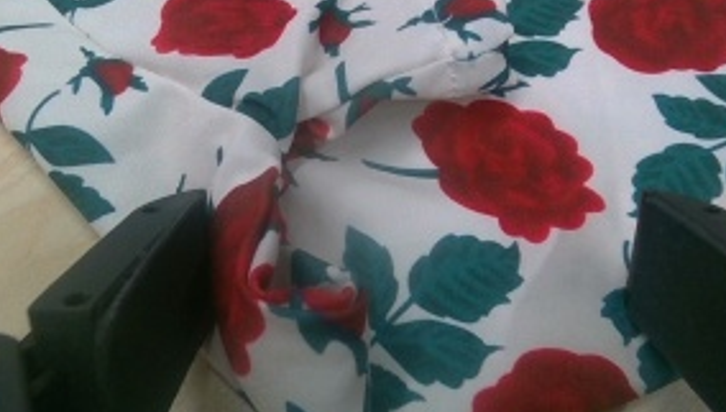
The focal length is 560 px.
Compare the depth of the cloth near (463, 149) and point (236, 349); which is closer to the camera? point (236, 349)
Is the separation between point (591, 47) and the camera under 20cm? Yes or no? yes
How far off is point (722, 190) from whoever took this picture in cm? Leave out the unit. 11.0
